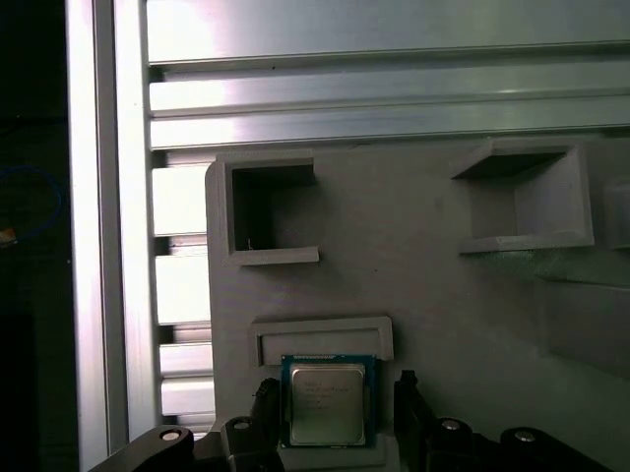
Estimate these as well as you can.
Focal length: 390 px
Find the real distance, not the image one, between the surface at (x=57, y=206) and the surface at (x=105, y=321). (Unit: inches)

Roughly 41.1 inches

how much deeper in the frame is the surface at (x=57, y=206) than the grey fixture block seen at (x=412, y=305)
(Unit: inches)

Roughly 33.8 inches

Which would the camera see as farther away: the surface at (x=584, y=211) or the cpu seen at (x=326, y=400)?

The cpu seen at (x=326, y=400)

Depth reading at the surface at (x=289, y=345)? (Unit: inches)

Roughly 6.3 inches

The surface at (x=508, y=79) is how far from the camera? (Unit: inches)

Roughly 7.2 inches

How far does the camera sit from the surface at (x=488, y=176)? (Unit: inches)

Roughly 6.6 inches

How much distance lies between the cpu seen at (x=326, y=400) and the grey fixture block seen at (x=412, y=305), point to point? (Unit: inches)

Roughly 2.1 inches

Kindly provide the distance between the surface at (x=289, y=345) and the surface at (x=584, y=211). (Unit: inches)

Roughly 4.7 inches

